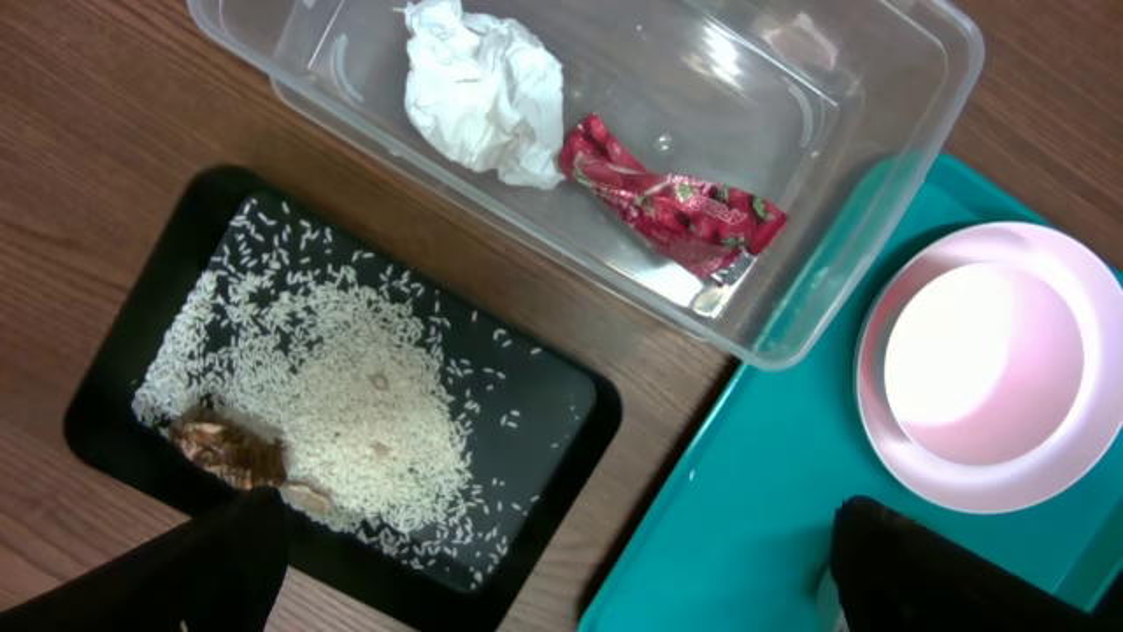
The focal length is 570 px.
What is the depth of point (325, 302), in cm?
34.6
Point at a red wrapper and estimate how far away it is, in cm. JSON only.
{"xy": [708, 222], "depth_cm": 30.7}
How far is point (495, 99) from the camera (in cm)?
30.5
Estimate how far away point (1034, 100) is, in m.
0.367
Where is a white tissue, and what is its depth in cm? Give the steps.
Location: (485, 71)
Opposite edges: (406, 94), (560, 94)
Apparent size = 560 − 406 = 154 px
Physical size ≈ 8.3 cm
Depth = focal length × physical size / apparent size = 570 × 8.3 / 154 = 30.7 cm
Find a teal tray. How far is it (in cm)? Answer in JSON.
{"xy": [720, 569], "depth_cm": 37.9}
